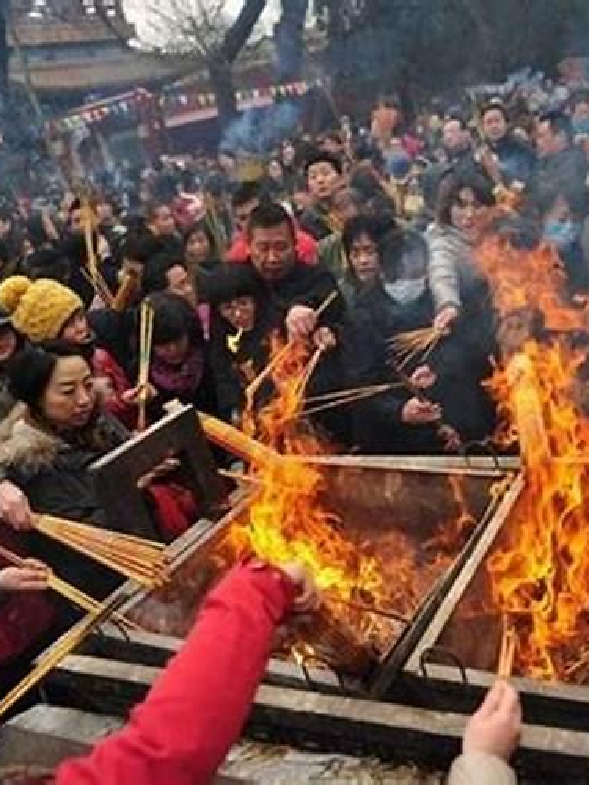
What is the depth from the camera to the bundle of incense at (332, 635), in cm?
281.1
